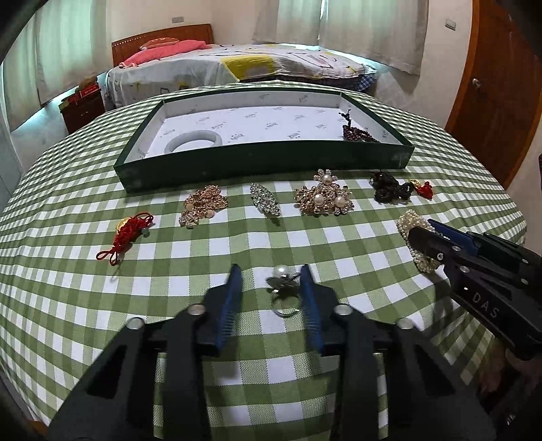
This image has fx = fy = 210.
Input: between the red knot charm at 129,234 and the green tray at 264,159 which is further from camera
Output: the green tray
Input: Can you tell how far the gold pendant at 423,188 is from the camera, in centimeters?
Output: 19.1 centimetres
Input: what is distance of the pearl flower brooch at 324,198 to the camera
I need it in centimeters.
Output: 16.3 centimetres
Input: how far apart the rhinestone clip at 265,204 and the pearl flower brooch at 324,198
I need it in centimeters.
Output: 4.7 centimetres
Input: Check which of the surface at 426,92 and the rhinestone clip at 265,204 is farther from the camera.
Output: the surface at 426,92
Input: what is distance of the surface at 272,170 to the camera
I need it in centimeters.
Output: 19.5 centimetres
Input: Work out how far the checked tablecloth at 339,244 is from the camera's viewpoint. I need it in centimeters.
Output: 14.9 centimetres
